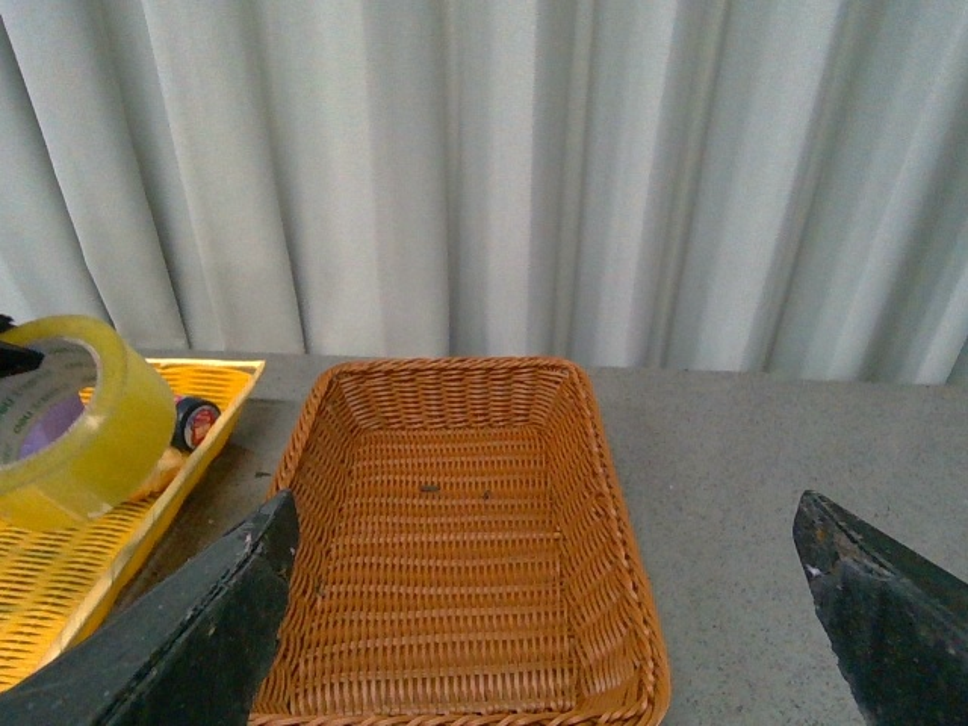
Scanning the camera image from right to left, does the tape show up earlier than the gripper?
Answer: no
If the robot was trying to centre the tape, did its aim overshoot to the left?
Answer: no
